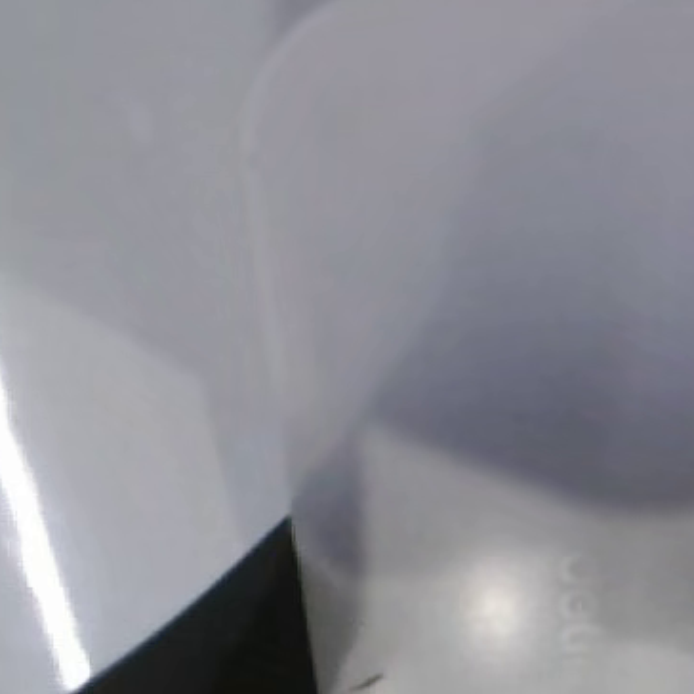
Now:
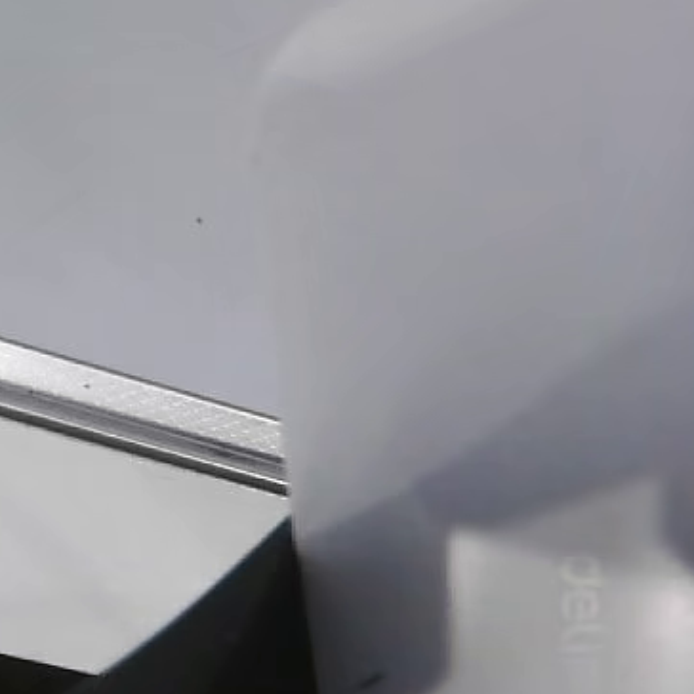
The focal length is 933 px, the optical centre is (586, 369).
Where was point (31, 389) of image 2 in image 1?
out of view
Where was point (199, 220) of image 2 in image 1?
out of view
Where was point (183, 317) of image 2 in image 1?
out of view
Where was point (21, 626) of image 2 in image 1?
out of view
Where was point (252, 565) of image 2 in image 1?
on the gripper
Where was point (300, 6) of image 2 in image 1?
out of view
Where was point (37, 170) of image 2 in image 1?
out of view
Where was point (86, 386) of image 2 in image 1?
out of view
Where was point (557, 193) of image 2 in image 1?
out of view
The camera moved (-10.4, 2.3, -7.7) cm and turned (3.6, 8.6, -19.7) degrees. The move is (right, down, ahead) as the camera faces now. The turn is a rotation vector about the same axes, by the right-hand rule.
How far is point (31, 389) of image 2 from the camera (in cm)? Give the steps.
Match in image 1: out of view, so can't triangulate
Estimated depth ~ 24.2 cm
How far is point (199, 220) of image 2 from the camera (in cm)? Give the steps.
Match in image 1: out of view, so can't triangulate
Estimated depth ~ 23.2 cm
